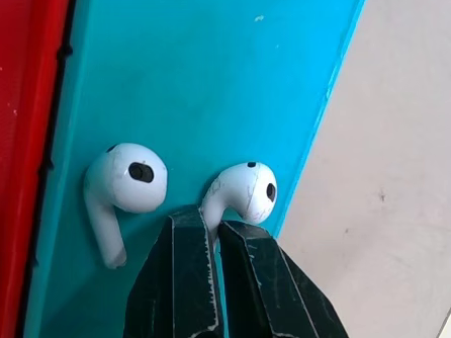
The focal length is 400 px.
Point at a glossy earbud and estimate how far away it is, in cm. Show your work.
Location: (243, 192)
Opposite edges: (200, 209), (276, 185)
Size in pixels = sqrt((276 - 200)^2 + (209 - 185)^2) = 80 px
True size ≈ 1.9 cm
Distance = focal length * true size / size in pixels = 400 * 1.9 / 80 = 9.5 cm
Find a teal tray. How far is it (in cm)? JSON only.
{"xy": [197, 82], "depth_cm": 9.0}
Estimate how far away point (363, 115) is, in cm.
13.8
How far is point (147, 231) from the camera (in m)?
0.095
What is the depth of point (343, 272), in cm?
16.8
